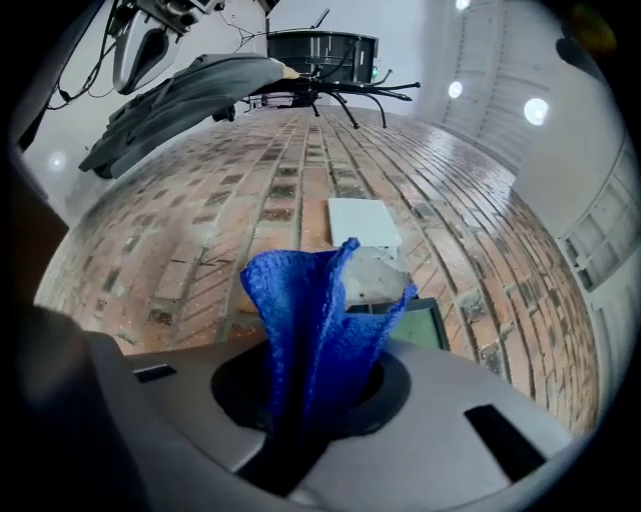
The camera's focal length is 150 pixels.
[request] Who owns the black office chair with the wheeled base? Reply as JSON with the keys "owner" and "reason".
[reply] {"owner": null, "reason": "The photo doesn't show who owns the chair."}
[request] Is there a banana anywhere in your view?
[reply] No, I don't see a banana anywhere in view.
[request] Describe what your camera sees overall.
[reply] A fisheye view shows a room with a brick-patterned surface, white walls and several bright round lights. A bright blue cloth is at the gripper in the foreground, with a white, box-like object just beyond it. Farther back are a dark object with spreading legs, some cables and what looks like grey and black equipment.
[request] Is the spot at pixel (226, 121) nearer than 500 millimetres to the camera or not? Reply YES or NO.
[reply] NO
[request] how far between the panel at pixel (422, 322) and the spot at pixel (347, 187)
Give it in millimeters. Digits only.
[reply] 238
